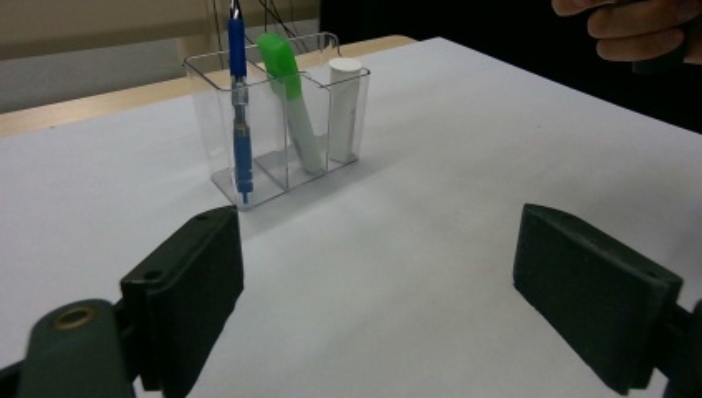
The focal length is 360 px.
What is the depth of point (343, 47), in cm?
63.4
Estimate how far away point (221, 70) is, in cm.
26.6
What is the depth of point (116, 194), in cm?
28.5
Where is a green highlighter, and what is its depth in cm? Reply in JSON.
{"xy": [274, 45], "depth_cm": 23.2}
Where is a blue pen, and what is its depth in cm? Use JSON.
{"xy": [235, 29], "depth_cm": 25.2}
